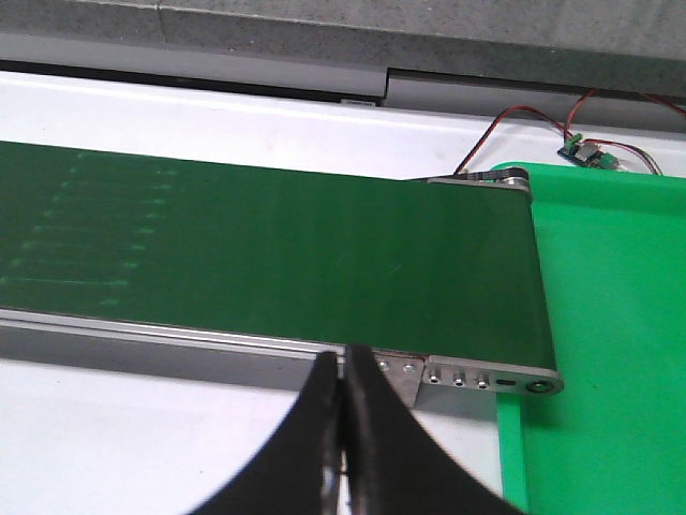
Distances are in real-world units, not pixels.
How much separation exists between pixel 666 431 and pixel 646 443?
0.017 m

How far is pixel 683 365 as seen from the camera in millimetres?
382

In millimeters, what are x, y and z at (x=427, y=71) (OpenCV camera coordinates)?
(85, -169, 516)

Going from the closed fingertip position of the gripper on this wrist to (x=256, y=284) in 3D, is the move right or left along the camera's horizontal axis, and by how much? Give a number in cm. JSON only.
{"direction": "left", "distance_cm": 5.6}

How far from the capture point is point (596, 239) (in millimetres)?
456

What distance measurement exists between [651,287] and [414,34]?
297 millimetres

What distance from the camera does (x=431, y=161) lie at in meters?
0.517

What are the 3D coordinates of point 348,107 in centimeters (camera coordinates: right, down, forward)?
(1.0, -14.6, 56.4)

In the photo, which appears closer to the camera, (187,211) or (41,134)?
(187,211)

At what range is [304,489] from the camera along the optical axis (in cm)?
6.5

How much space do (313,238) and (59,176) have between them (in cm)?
19.5

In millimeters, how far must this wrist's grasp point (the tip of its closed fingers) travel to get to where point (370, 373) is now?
20

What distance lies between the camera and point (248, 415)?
0.354 metres

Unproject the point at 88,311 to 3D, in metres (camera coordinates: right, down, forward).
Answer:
(-0.151, 0.040, 0.321)

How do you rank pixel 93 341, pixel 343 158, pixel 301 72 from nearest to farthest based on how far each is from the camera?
1. pixel 93 341
2. pixel 343 158
3. pixel 301 72

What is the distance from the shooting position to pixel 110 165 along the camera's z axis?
1.312 feet

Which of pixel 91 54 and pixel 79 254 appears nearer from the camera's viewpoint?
pixel 79 254

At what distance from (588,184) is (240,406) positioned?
346mm

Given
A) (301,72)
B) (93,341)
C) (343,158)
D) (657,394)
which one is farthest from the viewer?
(301,72)

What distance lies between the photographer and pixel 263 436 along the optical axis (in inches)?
13.61

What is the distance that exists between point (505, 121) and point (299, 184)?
275mm

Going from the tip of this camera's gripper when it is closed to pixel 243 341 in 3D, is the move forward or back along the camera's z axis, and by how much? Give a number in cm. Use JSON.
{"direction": "forward", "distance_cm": 20.0}

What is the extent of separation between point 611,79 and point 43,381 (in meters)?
0.536

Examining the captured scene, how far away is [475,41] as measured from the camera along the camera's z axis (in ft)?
1.598

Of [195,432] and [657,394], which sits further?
[657,394]

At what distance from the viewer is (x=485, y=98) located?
55.3cm

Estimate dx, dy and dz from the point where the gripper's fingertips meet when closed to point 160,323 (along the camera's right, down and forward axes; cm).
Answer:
(-11.0, 1.5, 20.1)
